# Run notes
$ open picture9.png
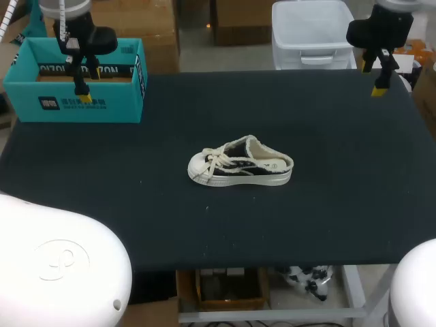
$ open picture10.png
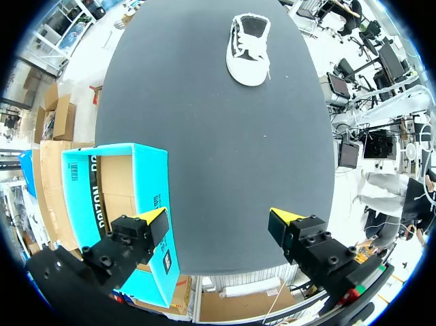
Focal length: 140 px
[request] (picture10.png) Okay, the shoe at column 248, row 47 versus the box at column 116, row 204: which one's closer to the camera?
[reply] The shoe.
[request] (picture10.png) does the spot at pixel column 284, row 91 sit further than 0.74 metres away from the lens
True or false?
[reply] False.
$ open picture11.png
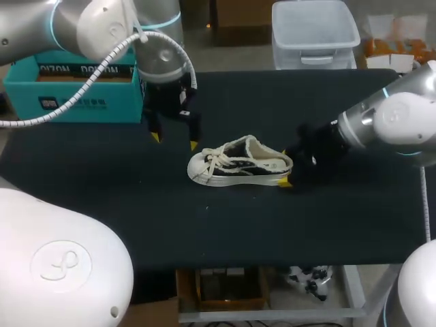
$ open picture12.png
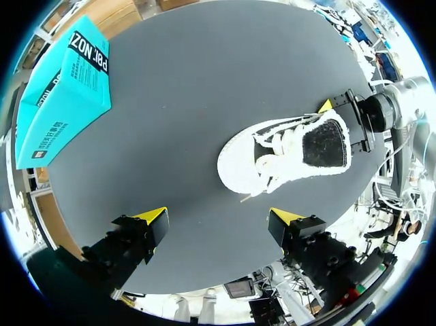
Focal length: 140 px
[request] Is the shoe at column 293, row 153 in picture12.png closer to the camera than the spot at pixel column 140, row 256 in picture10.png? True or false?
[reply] False.
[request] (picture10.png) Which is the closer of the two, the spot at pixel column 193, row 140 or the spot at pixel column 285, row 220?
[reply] The spot at pixel column 285, row 220.
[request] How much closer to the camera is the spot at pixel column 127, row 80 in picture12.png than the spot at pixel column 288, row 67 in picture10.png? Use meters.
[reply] 0.107 metres.
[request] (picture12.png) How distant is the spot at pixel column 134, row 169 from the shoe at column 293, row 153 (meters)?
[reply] 0.245 metres.
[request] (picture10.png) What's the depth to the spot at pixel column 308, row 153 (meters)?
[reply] 0.323 metres.
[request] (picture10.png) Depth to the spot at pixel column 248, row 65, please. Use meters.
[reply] 0.267 metres.
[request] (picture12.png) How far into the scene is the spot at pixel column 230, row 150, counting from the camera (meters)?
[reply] 0.202 metres.
